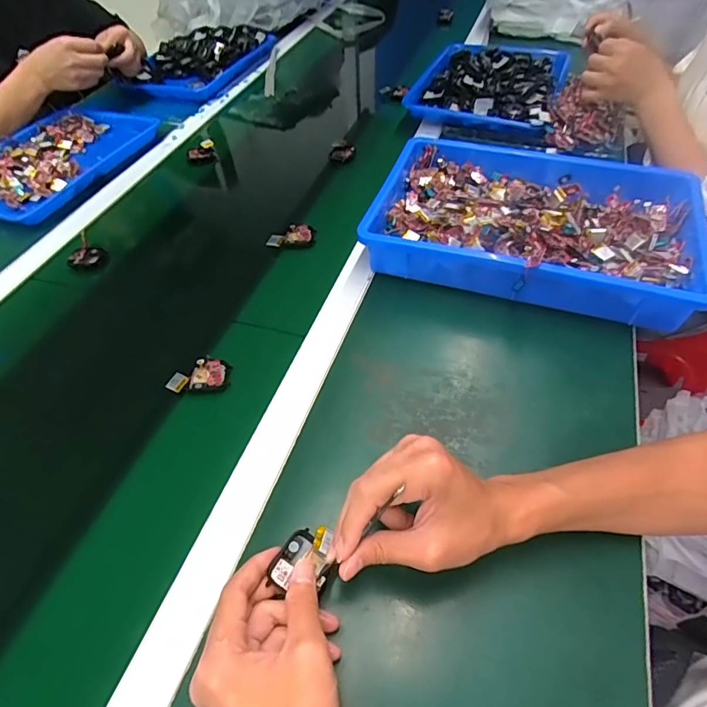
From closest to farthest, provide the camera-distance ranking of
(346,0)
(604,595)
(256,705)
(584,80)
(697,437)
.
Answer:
1. (256,705)
2. (604,595)
3. (697,437)
4. (584,80)
5. (346,0)

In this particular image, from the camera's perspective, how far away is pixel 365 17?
128.8 cm

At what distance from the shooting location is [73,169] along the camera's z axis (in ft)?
2.419

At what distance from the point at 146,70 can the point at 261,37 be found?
0.864 ft

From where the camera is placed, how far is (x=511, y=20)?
1.087 m

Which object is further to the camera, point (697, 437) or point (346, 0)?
point (346, 0)

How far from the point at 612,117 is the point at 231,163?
2.086m

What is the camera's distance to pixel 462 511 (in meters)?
0.306

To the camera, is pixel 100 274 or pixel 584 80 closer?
pixel 100 274

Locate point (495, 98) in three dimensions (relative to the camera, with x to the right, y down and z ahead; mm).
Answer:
(236, -422, 777)

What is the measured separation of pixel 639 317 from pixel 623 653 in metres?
0.320

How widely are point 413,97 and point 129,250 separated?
2.891 ft

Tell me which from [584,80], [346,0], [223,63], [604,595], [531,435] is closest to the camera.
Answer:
[604,595]

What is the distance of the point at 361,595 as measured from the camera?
0.348 m

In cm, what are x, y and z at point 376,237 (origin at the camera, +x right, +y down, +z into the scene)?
(2.6, -13.0, 52.2)

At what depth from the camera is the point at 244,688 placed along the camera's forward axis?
0.260 meters

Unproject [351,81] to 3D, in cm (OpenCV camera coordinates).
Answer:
(-0.5, -89.7, 154.5)

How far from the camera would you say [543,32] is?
108.0 cm

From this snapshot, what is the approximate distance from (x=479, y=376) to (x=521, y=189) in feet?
0.839

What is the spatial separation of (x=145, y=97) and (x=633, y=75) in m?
0.879

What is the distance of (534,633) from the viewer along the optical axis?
1.080 feet

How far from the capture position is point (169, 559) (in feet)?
1.491

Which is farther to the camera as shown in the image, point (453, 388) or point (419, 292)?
point (419, 292)
